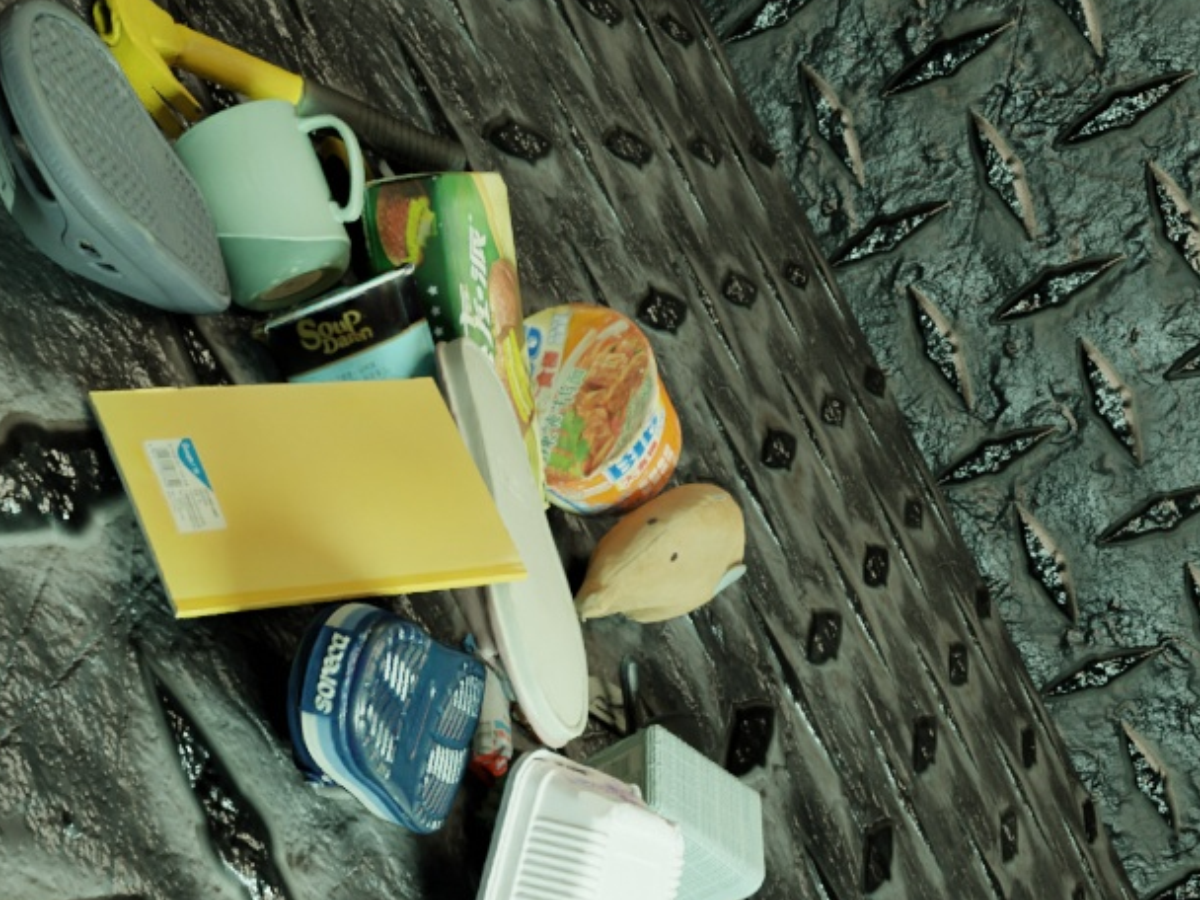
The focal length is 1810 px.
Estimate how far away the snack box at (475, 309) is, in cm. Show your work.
Opposite edges: (494, 173), (537, 496)
Physical size across the view ≈ 21.9 cm
Size in pixels = √((537 − 494)² + (496 − 173)²) = 326 px
Depth = focal length × physical size ÷ size in pixels = 1810 × 21.9 ÷ 326 = 121.6 cm
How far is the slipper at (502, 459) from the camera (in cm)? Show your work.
Opposite edges: (455, 340), (566, 745)
Physical size across the view ≈ 24.8 cm
Size in pixels = √((566 − 455)² + (745 − 340)²) = 420 px
Depth = focal length × physical size ÷ size in pixels = 1810 × 24.8 ÷ 420 = 106.9 cm
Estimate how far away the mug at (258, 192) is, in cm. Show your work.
Opposite edges: (250, 101), (322, 292)
Physical size across the view ≈ 12.5 cm
Size in pixels = √((322 − 250)² + (292 − 101)²) = 204 px
Depth = focal length × physical size ÷ size in pixels = 1810 × 12.5 ÷ 204 = 110.9 cm
